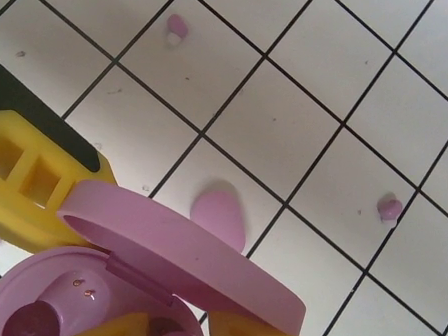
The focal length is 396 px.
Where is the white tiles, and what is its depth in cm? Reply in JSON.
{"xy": [329, 63], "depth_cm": 38.3}
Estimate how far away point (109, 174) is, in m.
0.104
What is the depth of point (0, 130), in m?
0.086
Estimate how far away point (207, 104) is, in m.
0.357
